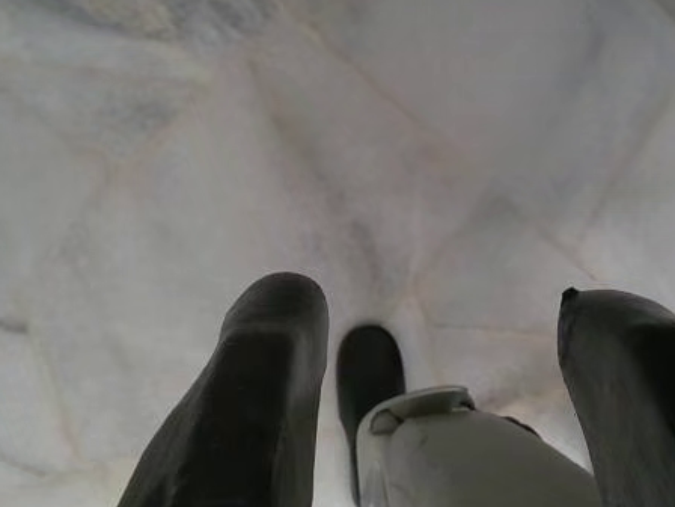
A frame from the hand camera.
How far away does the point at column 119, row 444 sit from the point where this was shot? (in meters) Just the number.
0.658
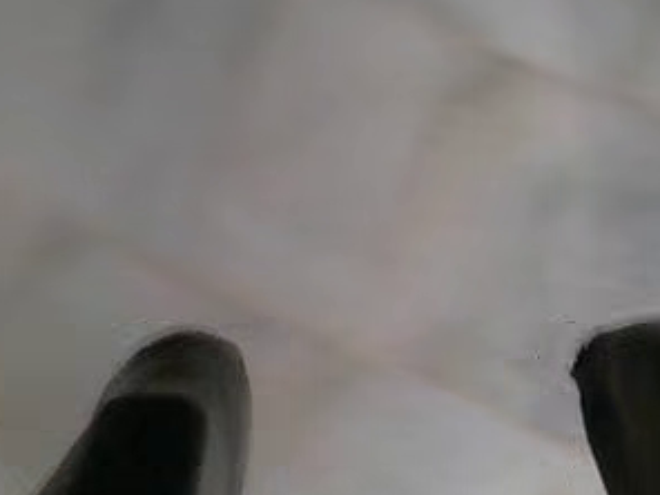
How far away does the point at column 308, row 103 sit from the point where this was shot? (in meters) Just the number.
0.793
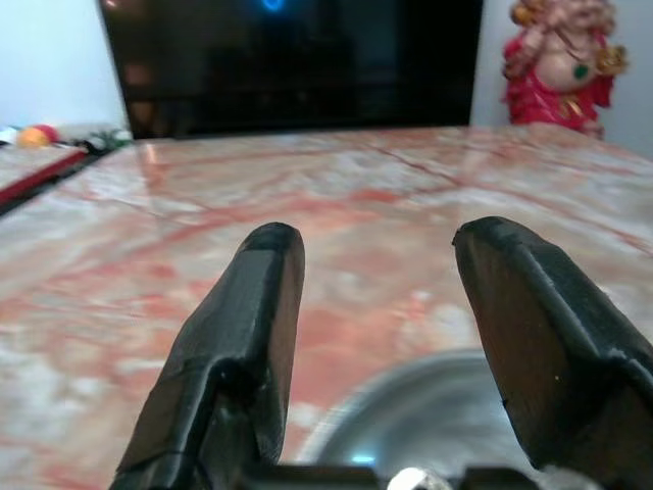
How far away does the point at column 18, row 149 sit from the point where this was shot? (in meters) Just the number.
0.962
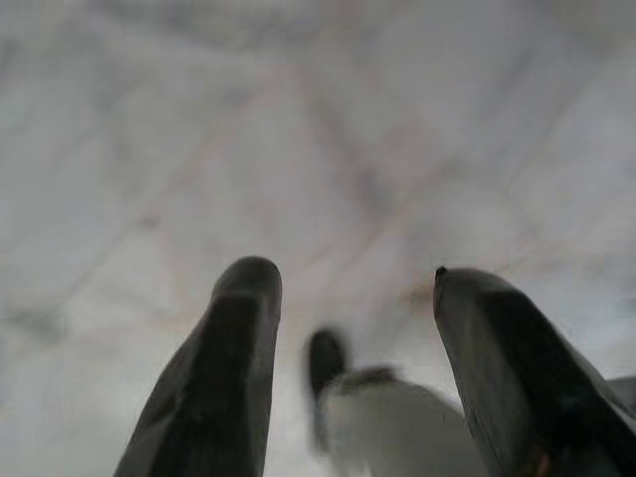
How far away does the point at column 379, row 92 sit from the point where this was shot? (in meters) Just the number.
0.771
